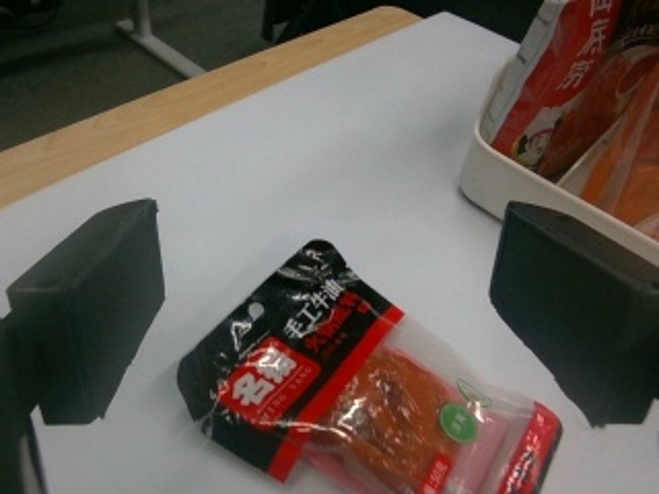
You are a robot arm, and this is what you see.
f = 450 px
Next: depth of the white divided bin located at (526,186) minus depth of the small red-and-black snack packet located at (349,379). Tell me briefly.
Close to 7.8cm.
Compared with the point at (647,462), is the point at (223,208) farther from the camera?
yes
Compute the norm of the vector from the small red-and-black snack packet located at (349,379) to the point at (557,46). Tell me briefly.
roughly 20.1cm
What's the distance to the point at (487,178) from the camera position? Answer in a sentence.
The camera is 29.9cm from the point at (487,178).
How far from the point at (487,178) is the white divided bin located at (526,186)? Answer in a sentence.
My estimate is 2.6cm.
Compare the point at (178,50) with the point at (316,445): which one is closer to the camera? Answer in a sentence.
It looks like the point at (316,445) is nearer.
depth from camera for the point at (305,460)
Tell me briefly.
18.6cm.
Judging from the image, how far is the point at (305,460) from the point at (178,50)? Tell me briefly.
Roughly 177.8cm in a straight line.
